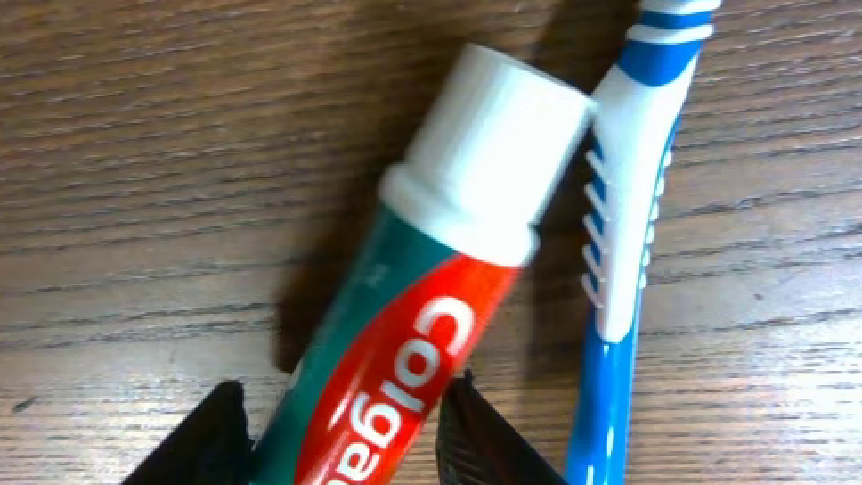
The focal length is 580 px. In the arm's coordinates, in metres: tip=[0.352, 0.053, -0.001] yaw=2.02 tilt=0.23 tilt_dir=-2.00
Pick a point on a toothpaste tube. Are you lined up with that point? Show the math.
Toothpaste tube: at (463, 195)
Spot straight below the gripper: (343, 410)
Offset right in the picture ≈ 0.016 m
Offset up in the picture ≈ 0.040 m
Picture right, in the arm's axes = (cos(yaw), sin(yaw)) = (cos(2.02), sin(2.02)) = (-0.434, 0.901)
Picture up, in the arm's axes = (-sin(yaw), cos(yaw)) = (-0.901, -0.434)
Move = offset right · picture right + offset up · picture up = 0.016 · (-0.434, 0.901) + 0.040 · (-0.901, -0.434) = (-0.043, -0.003) m
New position = tip + move = (0.352, 0.053) + (-0.043, -0.003) = (0.309, 0.050) m
Length of the move = √((-0.043)² + (-0.003)²) = 0.043 m
Lined up (within 0.02 m)? 0.043 ≥ 0.02, so no
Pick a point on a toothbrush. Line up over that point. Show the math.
Toothbrush: at (642, 90)
Spot straight below the gripper: (343, 410)
Offset right in the picture ≈ 0.038 m
Offset up in the picture ≈ 0.053 m
Picture right, in the arm's axes = (cos(yaw), sin(yaw)) = (cos(2.02), sin(2.02)) = (-0.434, 0.901)
Picture up, in the arm's axes = (-sin(yaw), cos(yaw)) = (-0.901, -0.434)
Move = offset right · picture right + offset up · picture up = 0.038 · (-0.434, 0.901) + 0.053 · (-0.901, -0.434) = (-0.064, 0.011) m
New position = tip + move = (0.352, 0.053) + (-0.064, 0.011) = (0.288, 0.064) m
Length of the move = √((-0.064)² + 0.011²) = 0.065 m
Lined up before moving (within 0.02 m)? 0.065 ≥ 0.02, so no
